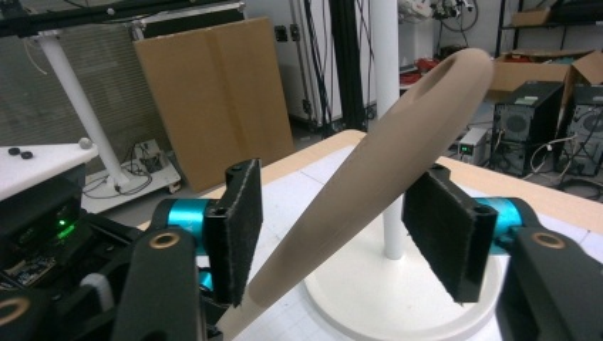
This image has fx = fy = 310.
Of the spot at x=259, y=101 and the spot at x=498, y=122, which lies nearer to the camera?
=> spot at x=498, y=122
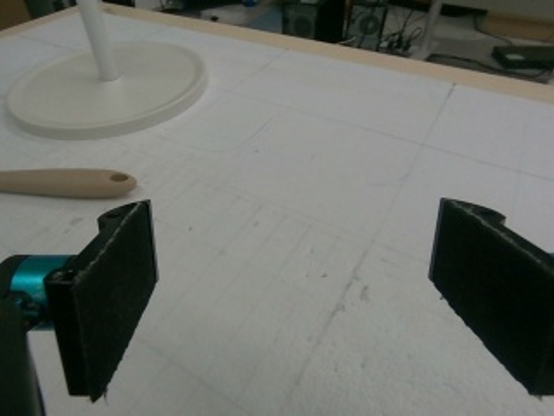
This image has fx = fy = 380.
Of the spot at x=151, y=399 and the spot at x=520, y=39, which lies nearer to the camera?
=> spot at x=151, y=399
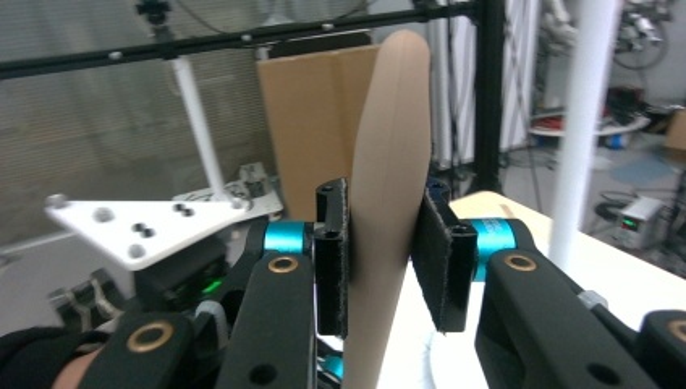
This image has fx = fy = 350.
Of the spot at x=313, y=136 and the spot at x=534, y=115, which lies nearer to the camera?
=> spot at x=313, y=136
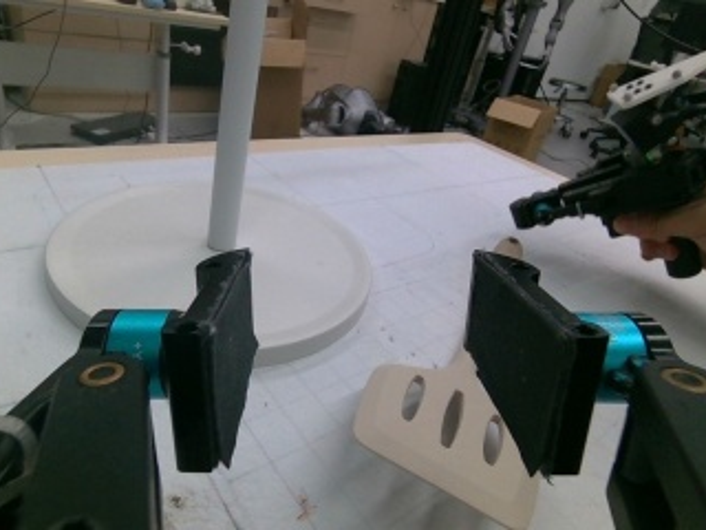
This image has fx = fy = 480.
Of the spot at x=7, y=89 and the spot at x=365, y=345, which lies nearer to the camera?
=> spot at x=365, y=345
